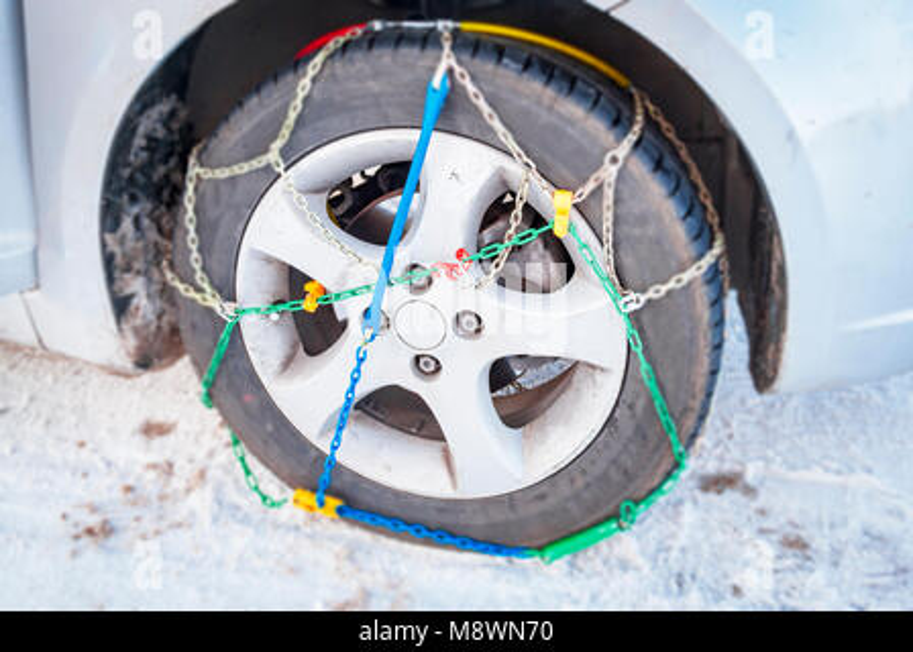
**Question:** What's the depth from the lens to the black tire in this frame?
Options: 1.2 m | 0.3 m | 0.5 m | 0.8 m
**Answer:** 1.2 m

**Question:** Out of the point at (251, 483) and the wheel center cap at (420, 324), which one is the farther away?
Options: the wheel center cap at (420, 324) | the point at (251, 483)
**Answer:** the point at (251, 483)

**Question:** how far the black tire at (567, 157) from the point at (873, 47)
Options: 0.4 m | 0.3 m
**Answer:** 0.3 m

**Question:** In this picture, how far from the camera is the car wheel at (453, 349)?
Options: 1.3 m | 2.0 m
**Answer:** 1.3 m

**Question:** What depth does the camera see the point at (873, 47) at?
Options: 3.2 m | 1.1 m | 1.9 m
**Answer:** 1.1 m

